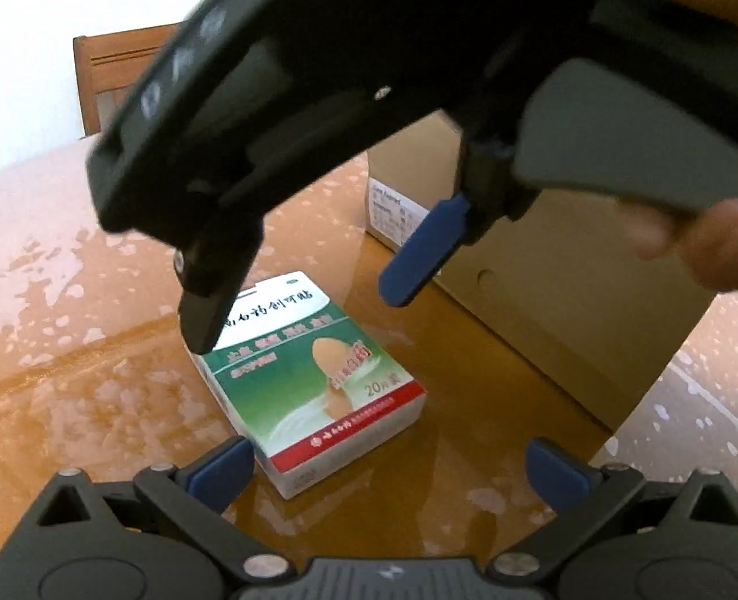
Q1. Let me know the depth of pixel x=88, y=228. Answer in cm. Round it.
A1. 28

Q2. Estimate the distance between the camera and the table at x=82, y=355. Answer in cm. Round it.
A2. 19

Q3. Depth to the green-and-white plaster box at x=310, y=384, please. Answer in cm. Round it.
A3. 16

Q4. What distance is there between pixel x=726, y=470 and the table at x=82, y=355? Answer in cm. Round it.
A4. 39

